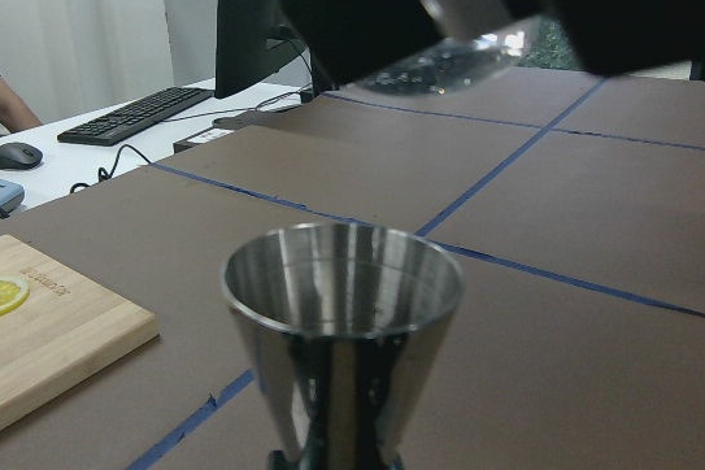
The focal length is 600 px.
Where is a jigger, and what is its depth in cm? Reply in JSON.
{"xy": [343, 308], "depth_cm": 15.2}
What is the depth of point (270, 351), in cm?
11.2
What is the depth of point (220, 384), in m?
0.40
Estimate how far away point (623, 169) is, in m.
0.71
